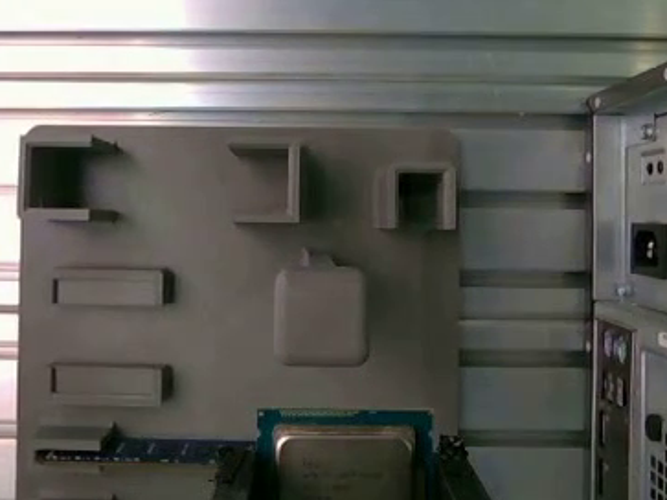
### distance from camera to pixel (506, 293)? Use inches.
14.6 in

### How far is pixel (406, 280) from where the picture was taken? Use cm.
36.4 cm

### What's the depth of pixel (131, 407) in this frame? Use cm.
36.2 cm

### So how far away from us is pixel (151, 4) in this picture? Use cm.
36.1 cm

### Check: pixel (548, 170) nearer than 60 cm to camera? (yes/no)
yes

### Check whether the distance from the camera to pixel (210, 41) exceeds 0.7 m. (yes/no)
no

